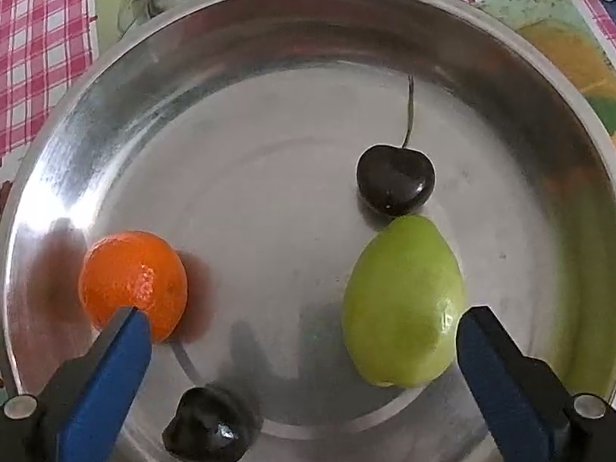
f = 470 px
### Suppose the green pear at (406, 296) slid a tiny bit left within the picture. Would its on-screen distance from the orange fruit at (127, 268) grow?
no

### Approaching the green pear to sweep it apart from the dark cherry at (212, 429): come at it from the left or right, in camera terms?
left

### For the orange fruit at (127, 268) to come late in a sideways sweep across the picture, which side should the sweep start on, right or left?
right

